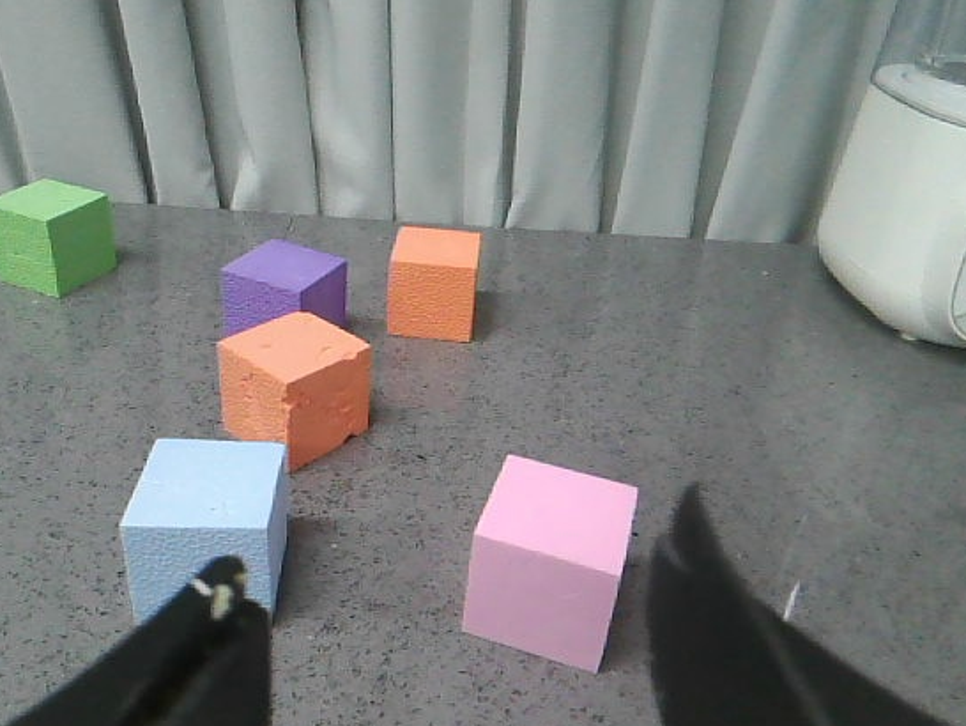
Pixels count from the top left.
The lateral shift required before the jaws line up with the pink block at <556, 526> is 47 mm to the right.
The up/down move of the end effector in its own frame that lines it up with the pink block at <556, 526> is 119 mm down.
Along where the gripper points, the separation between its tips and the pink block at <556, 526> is 226 mm.
